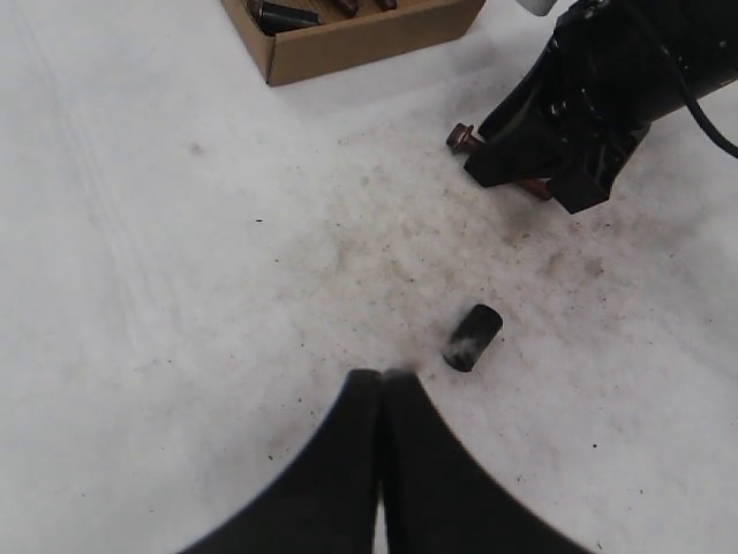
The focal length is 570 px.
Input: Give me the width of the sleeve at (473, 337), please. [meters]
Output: 0.018 metres
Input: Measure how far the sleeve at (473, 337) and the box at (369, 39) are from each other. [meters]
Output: 0.192 metres
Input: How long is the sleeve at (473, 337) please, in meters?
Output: 0.037 metres
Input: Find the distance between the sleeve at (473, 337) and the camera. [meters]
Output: 0.292 metres
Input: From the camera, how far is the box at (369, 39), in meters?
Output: 0.351 metres
